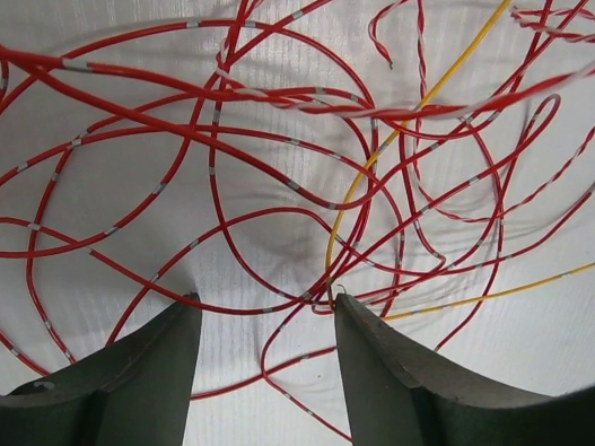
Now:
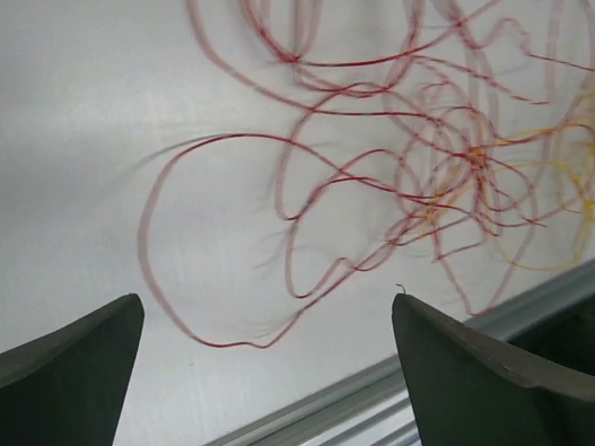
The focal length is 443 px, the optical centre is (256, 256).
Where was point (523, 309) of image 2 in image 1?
out of view
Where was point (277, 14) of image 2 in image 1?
out of view
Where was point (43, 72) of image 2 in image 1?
out of view
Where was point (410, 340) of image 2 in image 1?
on the gripper
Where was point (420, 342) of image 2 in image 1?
on the gripper
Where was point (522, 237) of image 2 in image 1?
out of view
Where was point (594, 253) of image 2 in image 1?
out of view
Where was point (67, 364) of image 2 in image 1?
on the gripper
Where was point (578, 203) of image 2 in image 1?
out of view
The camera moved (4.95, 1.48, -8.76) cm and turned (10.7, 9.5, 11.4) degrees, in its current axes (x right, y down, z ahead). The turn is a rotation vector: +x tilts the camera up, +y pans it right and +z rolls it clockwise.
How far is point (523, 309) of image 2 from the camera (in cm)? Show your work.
In image 1: out of view, so can't triangulate
Depth: about 42.6 cm
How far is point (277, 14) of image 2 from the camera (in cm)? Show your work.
In image 1: out of view, so can't triangulate
Depth: about 22.8 cm
